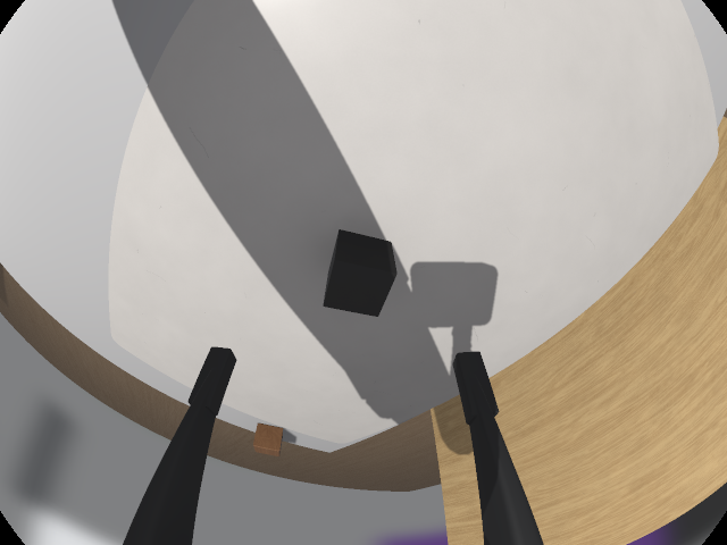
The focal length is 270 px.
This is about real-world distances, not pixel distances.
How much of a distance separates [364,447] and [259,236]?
252.3cm

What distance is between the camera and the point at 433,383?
25.3 cm

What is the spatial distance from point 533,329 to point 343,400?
0.206 meters

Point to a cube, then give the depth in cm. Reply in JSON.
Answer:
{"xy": [360, 274], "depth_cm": 13.1}

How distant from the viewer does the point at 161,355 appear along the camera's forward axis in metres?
0.236

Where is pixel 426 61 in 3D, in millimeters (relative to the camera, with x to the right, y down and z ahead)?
(29, -98, 97)

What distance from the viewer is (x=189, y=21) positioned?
0.240ft

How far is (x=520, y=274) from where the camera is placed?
171 mm

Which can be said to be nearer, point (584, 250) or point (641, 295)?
point (584, 250)

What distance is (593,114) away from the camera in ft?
0.328

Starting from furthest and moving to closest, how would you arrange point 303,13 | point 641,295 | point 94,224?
point 641,295
point 94,224
point 303,13

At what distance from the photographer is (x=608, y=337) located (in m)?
0.355

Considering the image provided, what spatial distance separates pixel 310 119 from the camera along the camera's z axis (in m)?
0.114

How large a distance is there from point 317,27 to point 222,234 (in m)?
0.128

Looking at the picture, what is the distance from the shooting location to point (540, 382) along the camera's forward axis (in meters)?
0.446

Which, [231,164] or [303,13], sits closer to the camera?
[303,13]

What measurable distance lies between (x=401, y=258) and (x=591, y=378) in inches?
19.26

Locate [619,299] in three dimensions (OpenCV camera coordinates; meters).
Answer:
(0.505, 0.053, 0.362)
